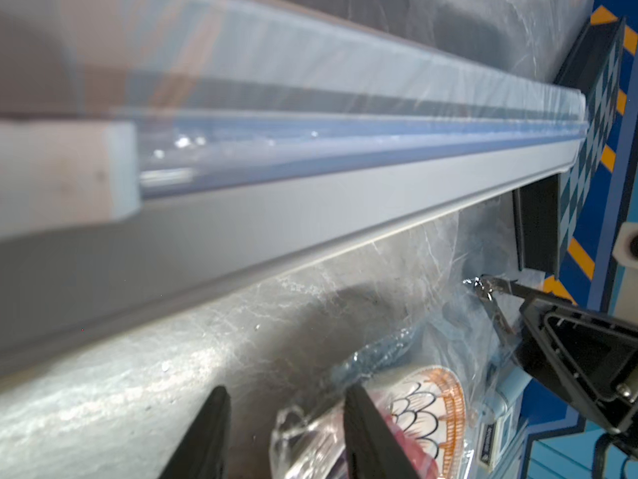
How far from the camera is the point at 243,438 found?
0.154m

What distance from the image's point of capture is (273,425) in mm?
167

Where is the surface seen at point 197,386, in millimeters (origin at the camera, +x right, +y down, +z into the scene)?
(-48, 53, 131)

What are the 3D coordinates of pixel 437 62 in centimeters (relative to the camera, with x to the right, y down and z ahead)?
(3.5, -4.9, 9.9)

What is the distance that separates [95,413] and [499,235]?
1.233ft

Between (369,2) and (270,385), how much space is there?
0.589ft

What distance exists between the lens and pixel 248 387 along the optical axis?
0.151 meters

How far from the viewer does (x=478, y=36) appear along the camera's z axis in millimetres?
253

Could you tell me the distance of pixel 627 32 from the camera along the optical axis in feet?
1.762

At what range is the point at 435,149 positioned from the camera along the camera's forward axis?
0.101 m

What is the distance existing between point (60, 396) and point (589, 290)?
72.3cm

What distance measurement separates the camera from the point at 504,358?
0.444 m

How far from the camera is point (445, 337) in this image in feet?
1.017

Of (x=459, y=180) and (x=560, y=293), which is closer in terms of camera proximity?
(x=459, y=180)

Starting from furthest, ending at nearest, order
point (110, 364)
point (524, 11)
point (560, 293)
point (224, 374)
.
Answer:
point (560, 293) → point (524, 11) → point (224, 374) → point (110, 364)

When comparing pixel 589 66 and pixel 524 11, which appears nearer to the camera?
pixel 524 11

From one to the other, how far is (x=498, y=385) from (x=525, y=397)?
352mm

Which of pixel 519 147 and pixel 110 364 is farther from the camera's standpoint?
pixel 519 147

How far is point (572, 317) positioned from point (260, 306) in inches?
8.58

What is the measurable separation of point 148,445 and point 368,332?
130 millimetres

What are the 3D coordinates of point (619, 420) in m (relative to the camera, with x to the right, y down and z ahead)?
(0.182, 0.102, 0.231)

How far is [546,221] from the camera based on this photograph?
15.01 inches

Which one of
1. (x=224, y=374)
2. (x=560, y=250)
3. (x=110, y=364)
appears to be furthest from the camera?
(x=560, y=250)
